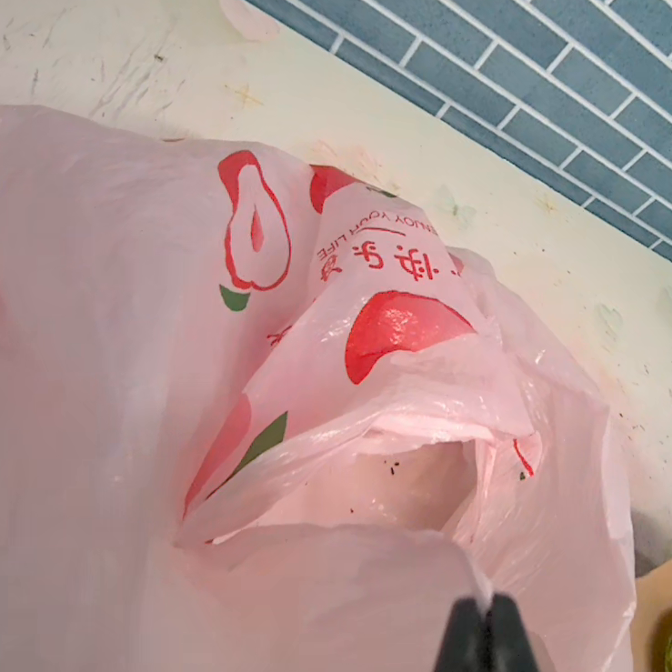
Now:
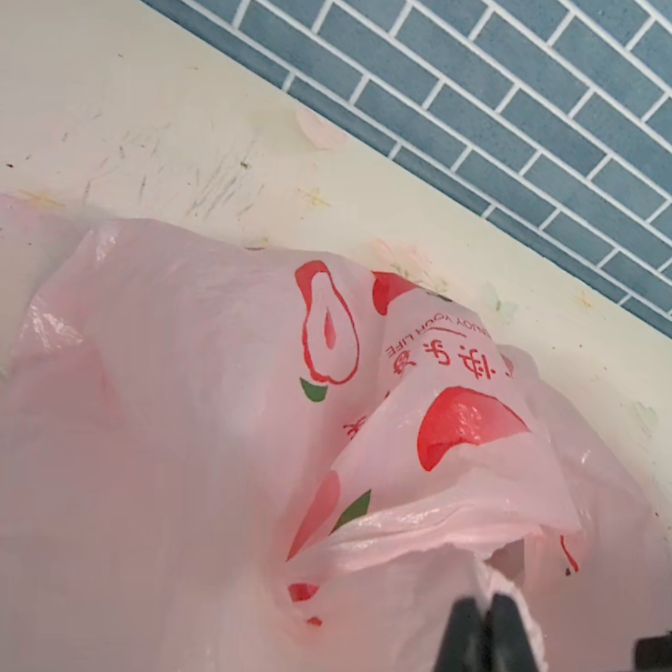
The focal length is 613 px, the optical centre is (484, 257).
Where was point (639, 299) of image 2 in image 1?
[604, 201]
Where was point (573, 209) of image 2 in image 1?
[533, 106]
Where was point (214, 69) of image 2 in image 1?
out of view
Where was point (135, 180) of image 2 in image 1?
[26, 75]
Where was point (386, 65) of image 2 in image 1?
out of view
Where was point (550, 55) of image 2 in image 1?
out of view
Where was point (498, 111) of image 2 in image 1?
out of view
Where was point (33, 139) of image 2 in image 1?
out of view
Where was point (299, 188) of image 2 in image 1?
[227, 85]
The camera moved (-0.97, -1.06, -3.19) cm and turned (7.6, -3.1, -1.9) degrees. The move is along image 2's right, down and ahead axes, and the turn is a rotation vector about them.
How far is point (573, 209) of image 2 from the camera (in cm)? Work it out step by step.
Match in image 1: (533, 106)
Lens distortion: small, but non-square pixels can throw off triangulation
Depth by eye ≈ 69.4 cm
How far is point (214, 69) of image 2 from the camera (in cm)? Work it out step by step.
Match in image 1: out of view, so can't triangulate
Depth by eye ≈ 53.8 cm
